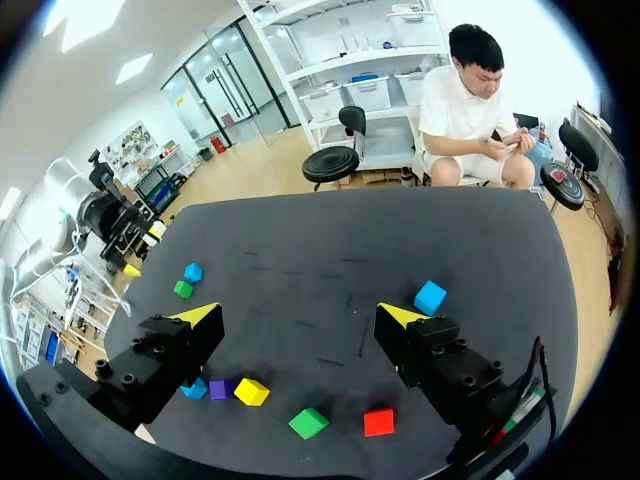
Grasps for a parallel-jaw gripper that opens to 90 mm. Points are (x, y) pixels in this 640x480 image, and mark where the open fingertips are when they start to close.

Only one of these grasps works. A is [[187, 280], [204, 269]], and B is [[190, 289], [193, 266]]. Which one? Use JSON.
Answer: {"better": "A", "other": "blocked"}

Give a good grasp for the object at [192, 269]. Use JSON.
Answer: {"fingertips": [[186, 281], [205, 270]]}

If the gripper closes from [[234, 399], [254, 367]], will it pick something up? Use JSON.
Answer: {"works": false, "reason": "blocked"}

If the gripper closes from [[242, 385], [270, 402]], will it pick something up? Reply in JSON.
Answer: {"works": true}

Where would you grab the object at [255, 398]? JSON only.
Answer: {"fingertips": [[242, 376], [276, 399]]}

